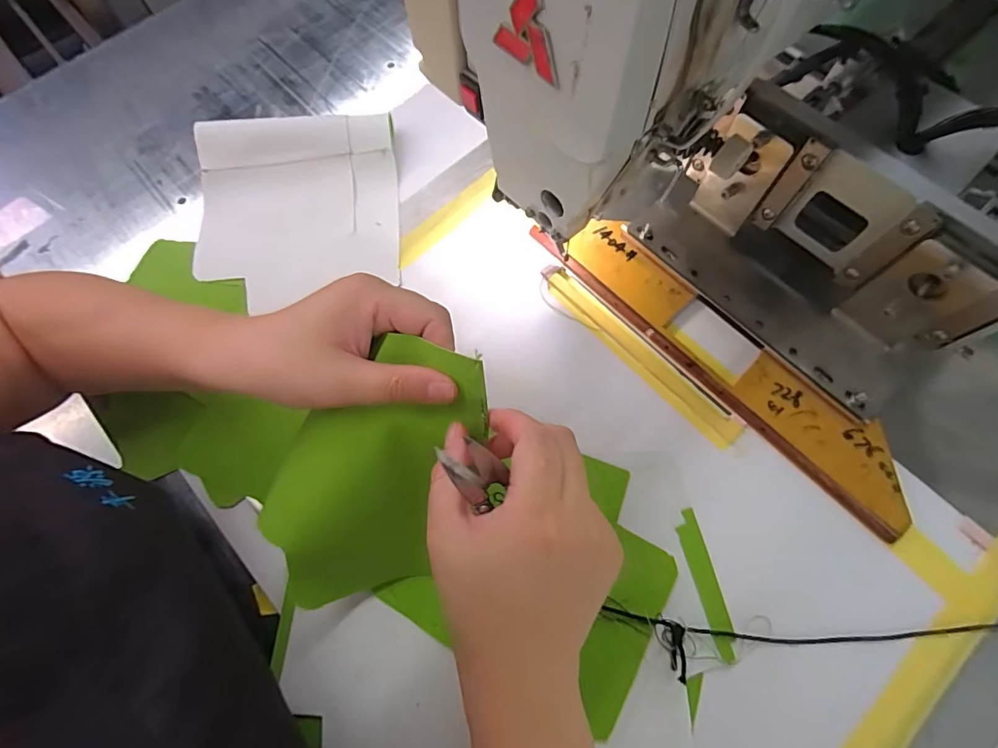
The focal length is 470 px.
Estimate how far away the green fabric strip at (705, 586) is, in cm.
30.2
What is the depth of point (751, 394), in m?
0.349
